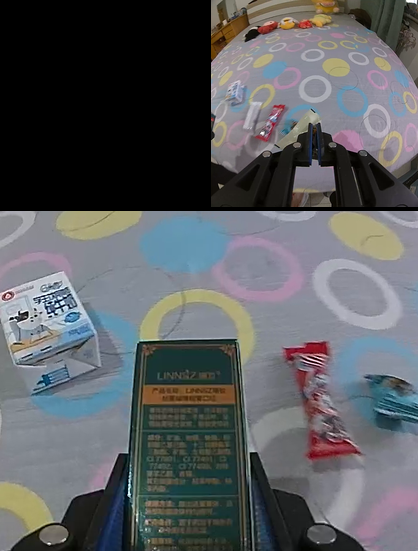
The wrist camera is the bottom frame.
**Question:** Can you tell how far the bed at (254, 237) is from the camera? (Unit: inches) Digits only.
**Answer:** 16.3

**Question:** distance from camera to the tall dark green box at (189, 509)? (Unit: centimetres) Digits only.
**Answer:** 9.7

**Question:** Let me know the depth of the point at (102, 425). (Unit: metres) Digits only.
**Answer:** 0.258

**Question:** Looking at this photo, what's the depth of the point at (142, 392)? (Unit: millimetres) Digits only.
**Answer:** 115

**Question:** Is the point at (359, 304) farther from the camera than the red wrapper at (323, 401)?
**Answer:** Yes

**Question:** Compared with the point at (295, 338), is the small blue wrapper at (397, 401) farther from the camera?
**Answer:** No

